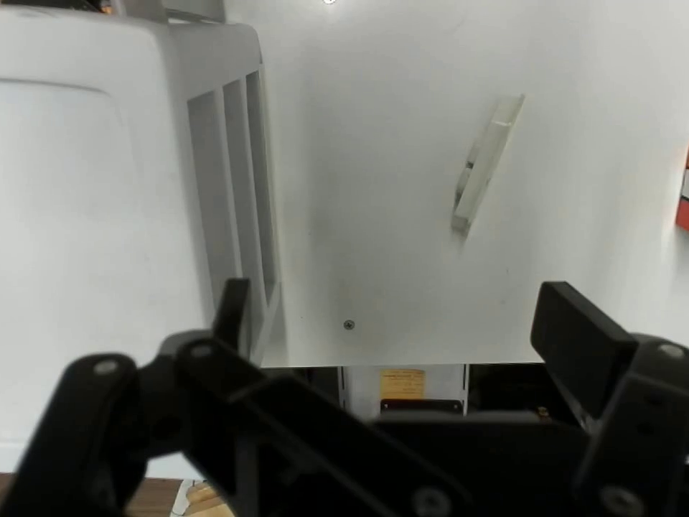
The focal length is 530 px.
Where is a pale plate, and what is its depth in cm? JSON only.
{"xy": [489, 166], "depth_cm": 34.2}
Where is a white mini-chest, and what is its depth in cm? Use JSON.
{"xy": [14, 251], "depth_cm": 20.5}
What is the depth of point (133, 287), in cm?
20.5
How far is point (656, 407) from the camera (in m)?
0.090
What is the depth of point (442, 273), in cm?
37.6
